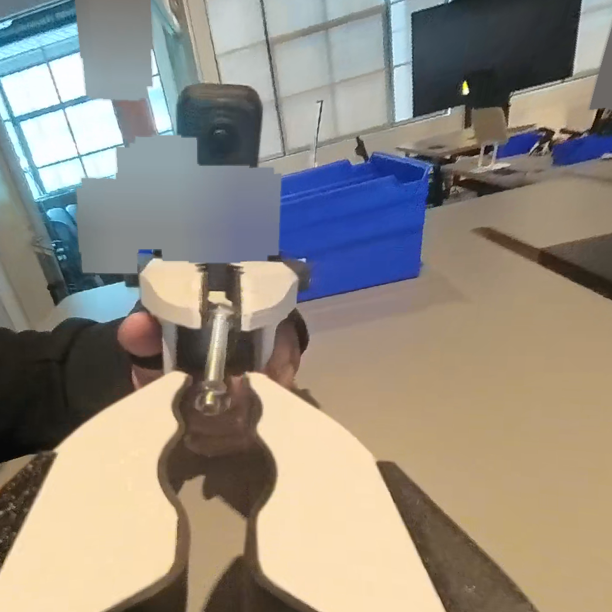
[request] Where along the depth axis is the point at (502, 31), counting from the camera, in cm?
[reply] 539.1
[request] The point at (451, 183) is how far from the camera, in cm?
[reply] 454.0
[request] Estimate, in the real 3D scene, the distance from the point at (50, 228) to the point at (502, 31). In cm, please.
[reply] 459.2
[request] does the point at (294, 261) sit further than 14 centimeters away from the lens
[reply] yes
